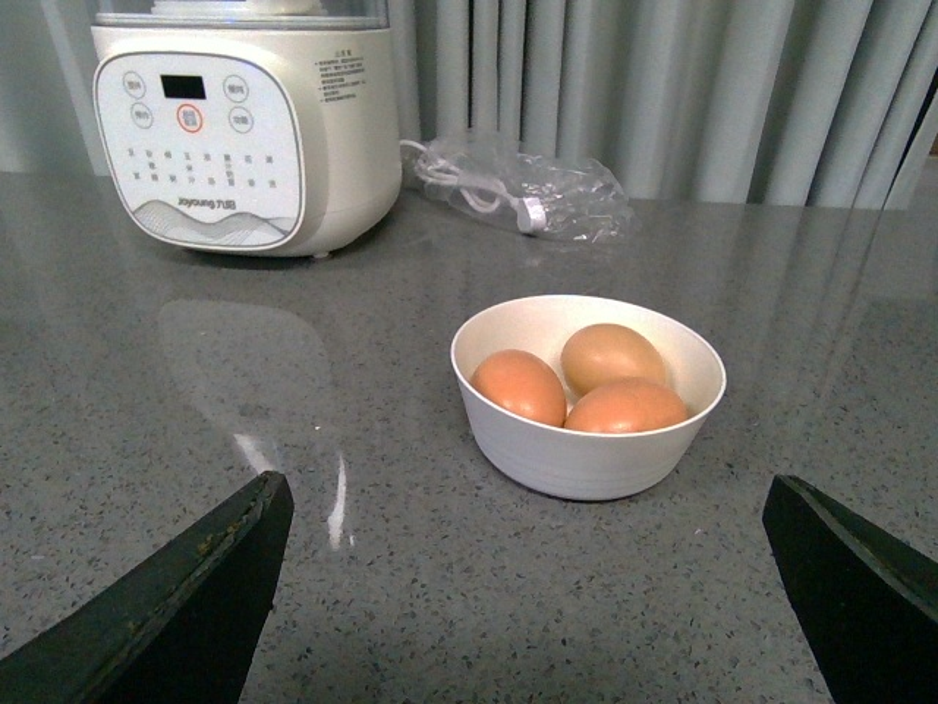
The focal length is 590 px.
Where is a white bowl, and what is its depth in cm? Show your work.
Location: (562, 462)
Edge pixels: (462, 397), (721, 397)
Span in pixels = 721 - 462 = 259 px
Actual span ≈ 10.3 cm
Depth = focal length * actual span / span in pixels = 590 * 10.3 / 259 = 23.5 cm
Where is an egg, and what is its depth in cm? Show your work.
Location: (516, 380)
Edge pixels: (481, 362), (566, 405)
Span in pixels = sqrt((566 - 481)^2 + (405 - 362)^2) = 95 px
Actual span ≈ 4.3 cm
Depth = focal length * actual span / span in pixels = 590 * 4.3 / 95 = 26.7 cm
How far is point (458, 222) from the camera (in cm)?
56.8
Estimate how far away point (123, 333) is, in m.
0.368
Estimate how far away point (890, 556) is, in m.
0.076
